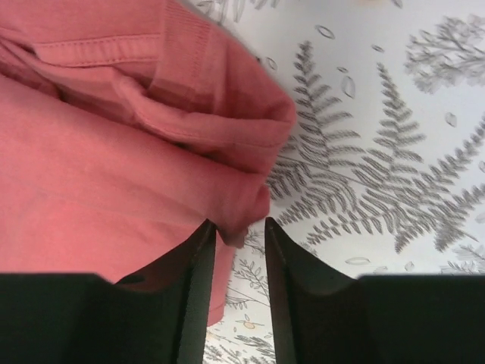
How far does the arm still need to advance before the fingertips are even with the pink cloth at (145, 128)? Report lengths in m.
Approximately 0.023m
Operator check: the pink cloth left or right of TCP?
Left
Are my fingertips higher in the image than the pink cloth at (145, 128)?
No
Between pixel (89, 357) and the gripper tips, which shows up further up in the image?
The gripper tips
